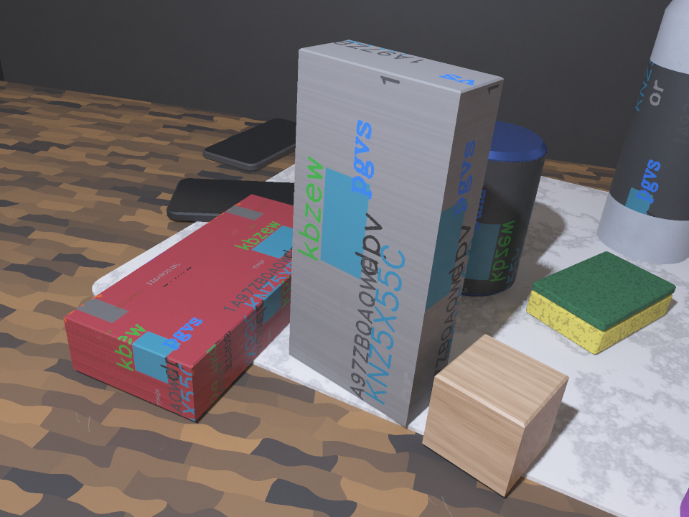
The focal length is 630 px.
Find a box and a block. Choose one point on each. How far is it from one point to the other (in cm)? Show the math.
Box: at (384, 215), depth ≈ 29.2 cm
Block: at (493, 411), depth ≈ 28.6 cm
Offset in the image plane ≈ 10.2 cm
Depth offset = 29.2 - 28.6 = 0.6 cm
Total distance = √(offset in the image plane² + depth offset²) = √(10.2² + 0.6²) = 10.2 cm
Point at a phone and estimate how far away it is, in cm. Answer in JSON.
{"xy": [255, 146], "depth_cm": 66.3}
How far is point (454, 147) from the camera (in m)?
0.258
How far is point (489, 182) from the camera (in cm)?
40.3
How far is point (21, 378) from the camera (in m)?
0.352
